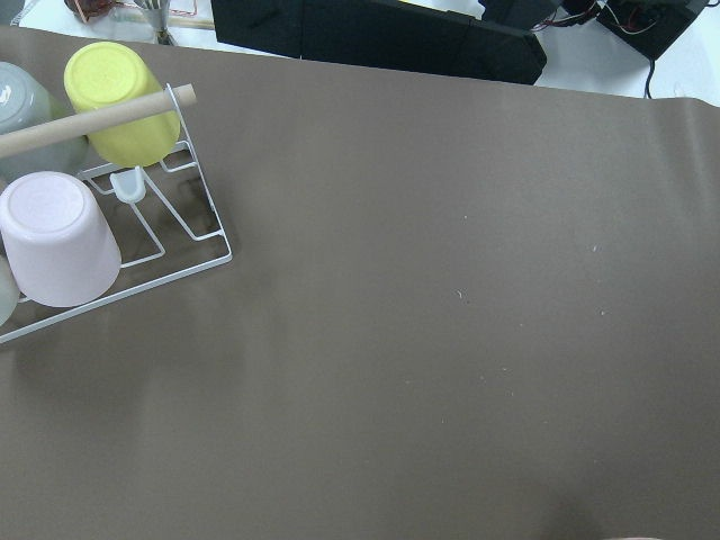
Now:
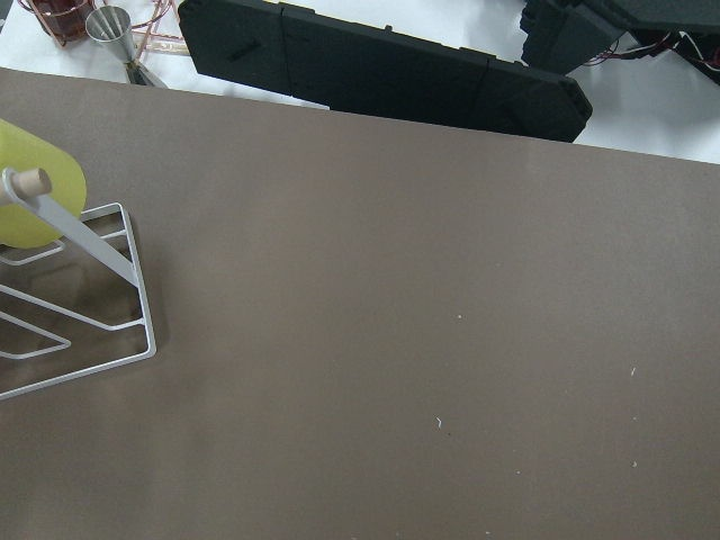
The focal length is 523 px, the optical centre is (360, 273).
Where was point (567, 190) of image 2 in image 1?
[533, 120]
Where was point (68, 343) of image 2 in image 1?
[163, 252]
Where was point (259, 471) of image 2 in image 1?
[328, 340]
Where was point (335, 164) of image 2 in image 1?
[355, 106]
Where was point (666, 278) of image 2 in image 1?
[611, 181]
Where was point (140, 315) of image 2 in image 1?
[217, 228]
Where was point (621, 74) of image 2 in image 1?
[558, 39]
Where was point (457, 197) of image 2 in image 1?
[452, 128]
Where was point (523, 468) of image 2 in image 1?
[524, 322]
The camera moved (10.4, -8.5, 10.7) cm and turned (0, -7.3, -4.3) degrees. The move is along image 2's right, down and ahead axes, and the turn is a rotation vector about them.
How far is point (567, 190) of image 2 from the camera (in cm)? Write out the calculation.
Match in image 1: (533, 120)
Lens distortion: small
Corrected for the turn = (533, 120) rotated by (0, 7.3, 4.3) degrees = (622, 128)
Parallax in y = 128 - 190 = -62 px
Pixels from centre = 128 - 273 = -145 px
Depth = (focal length * move down - pixels from centre * move ahead) / parallax = (523 * (-8.5) - (-145) * 10.7) / (-62) = (-4445.5 - (-1551.5)) / (-62) = -2894 / (-62) = 46.7 cm
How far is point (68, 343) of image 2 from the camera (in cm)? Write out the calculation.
Match in image 1: (163, 252)
Lens distortion: small
Corrected for the turn = (163, 252) rotated by (0, 7.3, 4.3) degrees = (238, 241)
Parallax in x = 238 - 68 = 170 px
Pixels from centre = 238 - 360 = -122 px
Depth = (focal length * move right - pixels from centre * move ahead) / parallax = (523 * 10.4 - (-122) * 10.7) / 170 = (5439.2 - (-1305.4)) / 170 = 6744.6 / 170 = 39.7 cm
